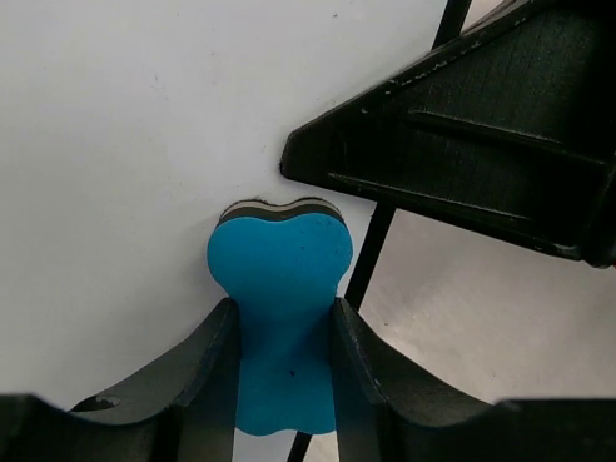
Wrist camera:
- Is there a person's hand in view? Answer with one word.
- No
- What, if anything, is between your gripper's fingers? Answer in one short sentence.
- A blue object with a wavy outline and a layered grey and dark edge is between the fingers.
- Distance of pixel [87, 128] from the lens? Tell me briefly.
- I'd estimate 13.5 cm.
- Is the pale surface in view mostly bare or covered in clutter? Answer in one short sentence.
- The pale surface is mostly bare.
